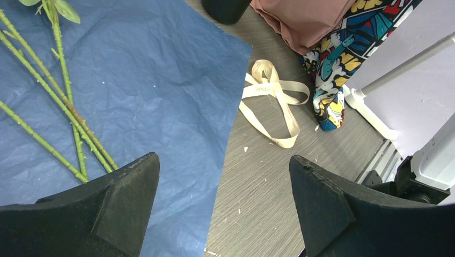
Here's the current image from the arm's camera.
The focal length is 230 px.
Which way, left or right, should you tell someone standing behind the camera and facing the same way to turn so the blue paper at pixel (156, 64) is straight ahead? left
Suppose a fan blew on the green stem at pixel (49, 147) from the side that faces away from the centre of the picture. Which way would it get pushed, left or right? right
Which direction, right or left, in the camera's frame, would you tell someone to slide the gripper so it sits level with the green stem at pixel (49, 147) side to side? left
